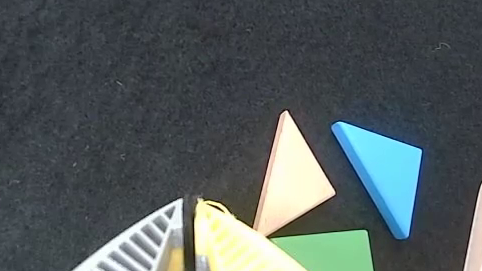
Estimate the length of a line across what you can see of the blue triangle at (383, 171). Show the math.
Actual span ≈ 2.5 cm
Edge pixels: (363, 184), (421, 150)
Apparent span = sqrt((421 - 363)^2 + (184 - 150)^2) = 67 px
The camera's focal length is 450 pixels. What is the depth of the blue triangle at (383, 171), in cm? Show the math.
Depth = focal length * actual span / apparent span = 450 * 2.5 / 67 = 16.8 cm
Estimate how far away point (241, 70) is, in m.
0.172
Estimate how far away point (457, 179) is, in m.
0.176
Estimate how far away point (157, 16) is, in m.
0.172
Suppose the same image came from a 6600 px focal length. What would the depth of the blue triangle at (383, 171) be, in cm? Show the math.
Depth = focal length * actual span / apparent span = 6600 * 2.5 / 67 = 246.3 cm
